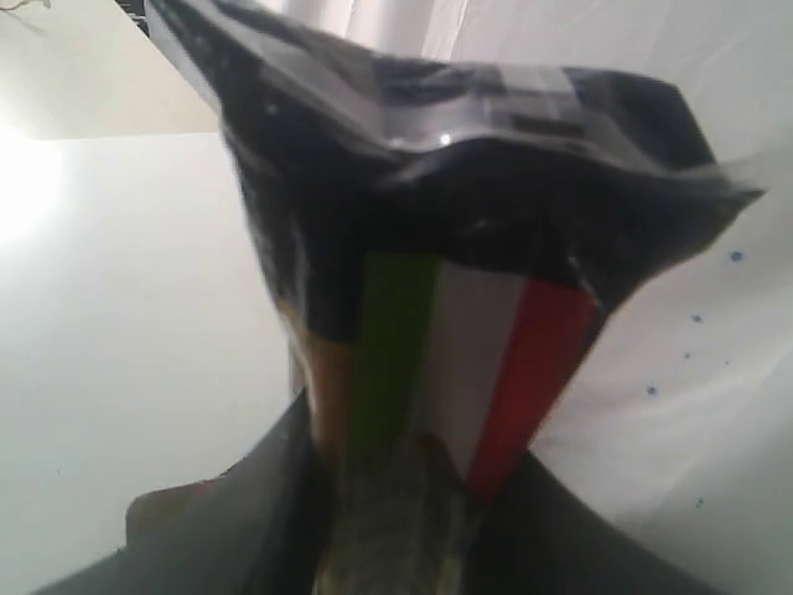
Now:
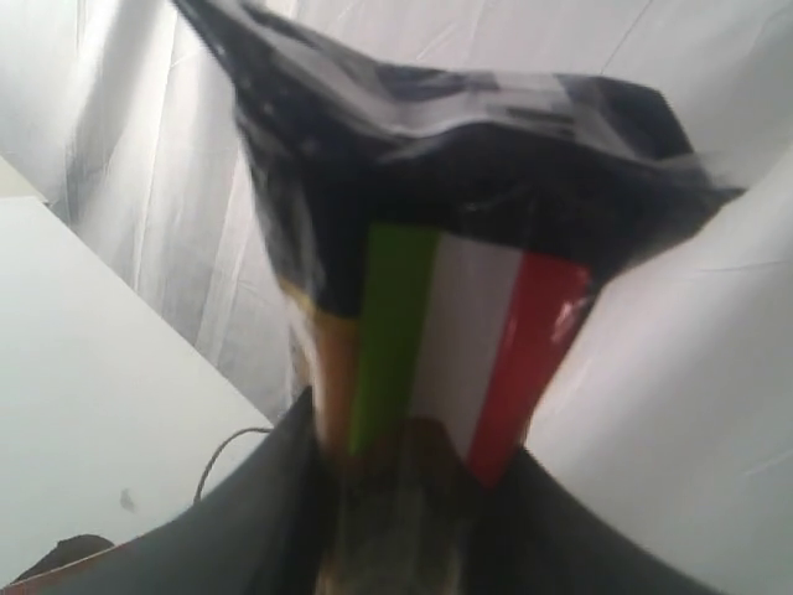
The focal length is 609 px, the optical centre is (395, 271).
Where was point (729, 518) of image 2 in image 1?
out of view
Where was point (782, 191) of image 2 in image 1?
out of view
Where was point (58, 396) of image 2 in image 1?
[247, 307]
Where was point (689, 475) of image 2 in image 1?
out of view
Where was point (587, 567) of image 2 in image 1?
on the gripper
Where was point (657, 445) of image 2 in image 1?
out of view
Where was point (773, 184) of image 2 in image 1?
out of view
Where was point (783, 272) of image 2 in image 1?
out of view
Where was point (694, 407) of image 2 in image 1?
out of view
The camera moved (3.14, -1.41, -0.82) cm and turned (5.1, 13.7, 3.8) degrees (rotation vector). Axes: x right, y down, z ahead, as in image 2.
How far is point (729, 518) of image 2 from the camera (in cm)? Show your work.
Same point in image 1: out of view, so can't triangulate
Depth: about 56.4 cm
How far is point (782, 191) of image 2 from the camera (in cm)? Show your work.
Same point in image 1: out of view, so can't triangulate
Depth: about 47.2 cm
